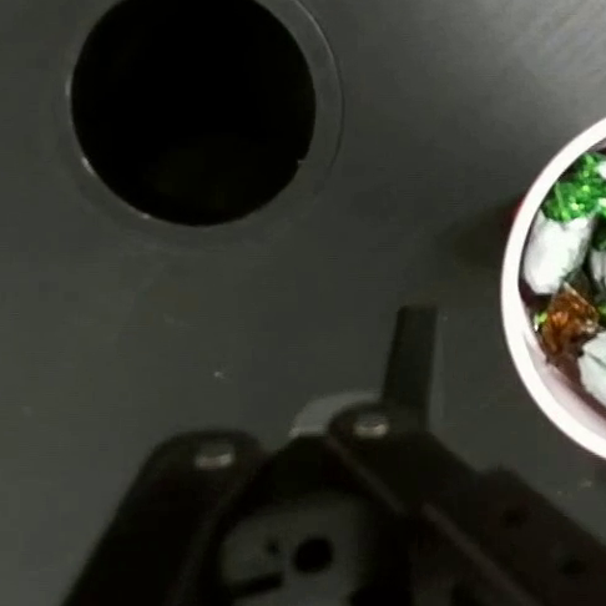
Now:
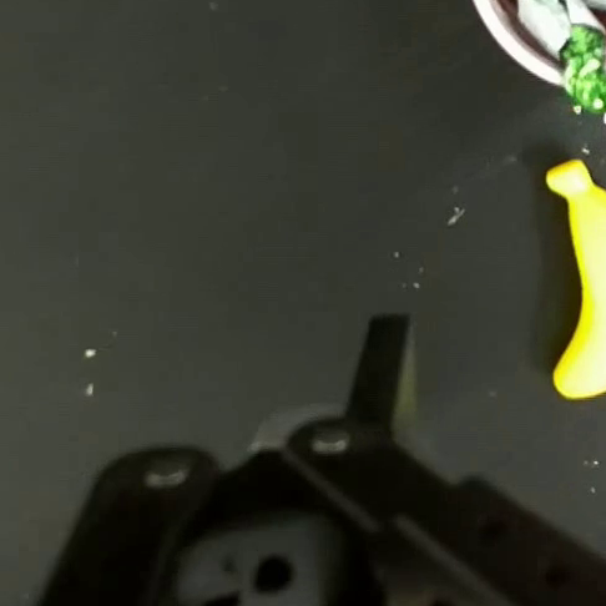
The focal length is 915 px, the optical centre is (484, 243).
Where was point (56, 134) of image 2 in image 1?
[57, 549]
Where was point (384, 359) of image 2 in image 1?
on the gripper
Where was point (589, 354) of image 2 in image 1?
out of view
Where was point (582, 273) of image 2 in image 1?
out of view
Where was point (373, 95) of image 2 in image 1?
hidden
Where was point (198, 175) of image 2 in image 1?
hidden
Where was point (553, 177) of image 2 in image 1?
out of view
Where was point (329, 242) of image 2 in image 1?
out of view
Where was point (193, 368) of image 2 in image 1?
out of view
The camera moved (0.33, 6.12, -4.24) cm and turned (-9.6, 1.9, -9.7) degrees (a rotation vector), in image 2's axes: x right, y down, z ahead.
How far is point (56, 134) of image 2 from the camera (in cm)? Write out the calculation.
In image 1: (57, 549)
Lens distortion: small
Corrected for the turn = (57, 549) rotated by (9.6, -1.9, 9.7) degrees = (3, 314)
Parallax in y = 314 - 134 = 180 px
Pixels from centre = 314 - 243 = 71 px
Depth = (focal length * move down - pixels from centre * move ahead) / parallax = (915 * 6.12 - 71 * (-4.24)) / 180 = (5599.8 - (-301.04)) / 180 = 5900.84 / 180 = 32.8 cm
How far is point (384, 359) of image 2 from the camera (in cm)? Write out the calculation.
In image 1: it moves with the camera, so can't triangulate
Estimated depth: about 13.8 cm
